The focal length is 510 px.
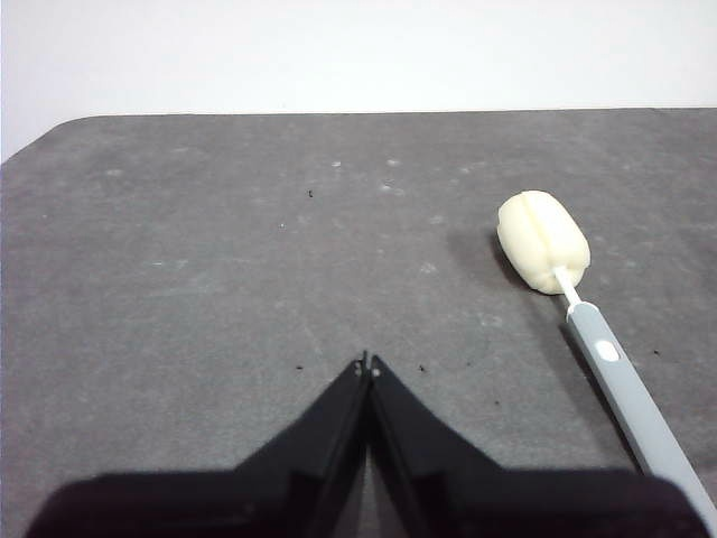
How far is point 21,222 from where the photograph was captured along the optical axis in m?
0.443

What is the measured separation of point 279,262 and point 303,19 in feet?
1.312

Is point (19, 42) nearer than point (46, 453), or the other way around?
point (46, 453)

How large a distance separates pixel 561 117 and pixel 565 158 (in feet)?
0.554

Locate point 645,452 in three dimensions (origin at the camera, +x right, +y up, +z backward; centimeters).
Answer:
(13.0, -8.5, -23.9)

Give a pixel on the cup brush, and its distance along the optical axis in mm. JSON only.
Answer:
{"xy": [582, 331], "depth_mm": 302}

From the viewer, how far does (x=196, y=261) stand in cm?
39.4

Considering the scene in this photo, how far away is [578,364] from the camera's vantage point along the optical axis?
1.000 ft

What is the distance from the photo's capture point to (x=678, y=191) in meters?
0.516

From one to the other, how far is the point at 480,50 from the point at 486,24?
33mm

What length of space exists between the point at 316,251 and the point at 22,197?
11.80 inches

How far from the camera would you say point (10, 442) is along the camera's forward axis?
0.252 m

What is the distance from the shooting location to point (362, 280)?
1.234ft

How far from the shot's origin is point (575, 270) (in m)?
0.349

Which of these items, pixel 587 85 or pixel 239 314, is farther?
pixel 587 85

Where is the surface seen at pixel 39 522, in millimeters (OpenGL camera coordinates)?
(-34, -26, -53)

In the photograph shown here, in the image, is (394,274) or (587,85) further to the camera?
(587,85)

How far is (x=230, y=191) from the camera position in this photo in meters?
0.504
